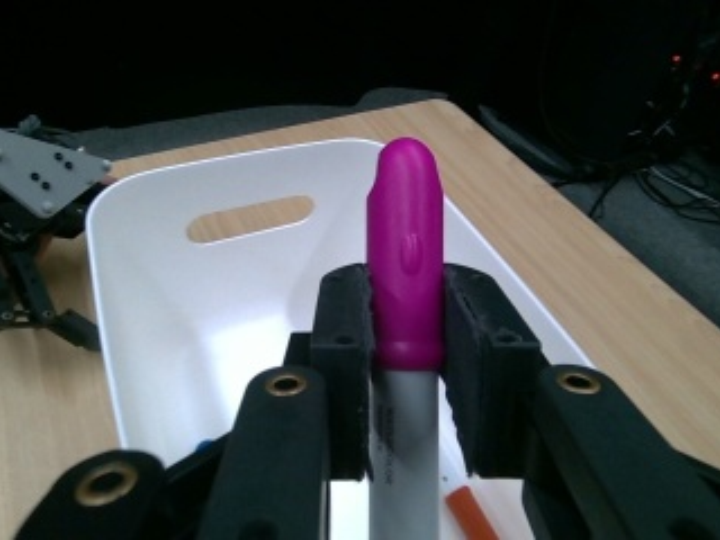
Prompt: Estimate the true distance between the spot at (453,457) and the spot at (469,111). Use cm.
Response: 147

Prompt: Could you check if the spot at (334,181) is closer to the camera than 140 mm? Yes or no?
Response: No

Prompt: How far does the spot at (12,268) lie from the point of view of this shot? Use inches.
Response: 12

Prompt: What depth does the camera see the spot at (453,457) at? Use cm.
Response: 32

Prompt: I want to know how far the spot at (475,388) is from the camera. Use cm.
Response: 8

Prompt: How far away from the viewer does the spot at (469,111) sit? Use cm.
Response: 160

